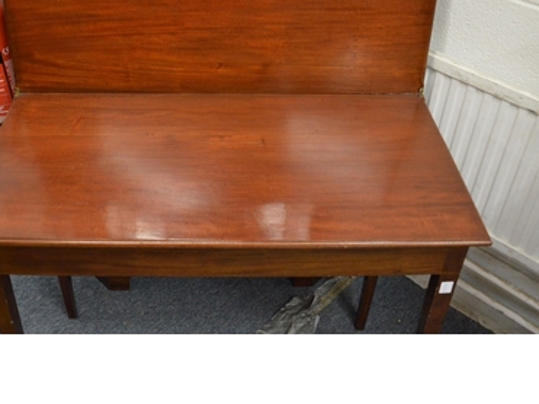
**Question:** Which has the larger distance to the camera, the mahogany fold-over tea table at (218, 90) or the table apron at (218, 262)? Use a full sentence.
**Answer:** Of the mahogany fold-over tea table at (218, 90) and the table apron at (218, 262), the one farther from the camera is the mahogany fold-over tea table.

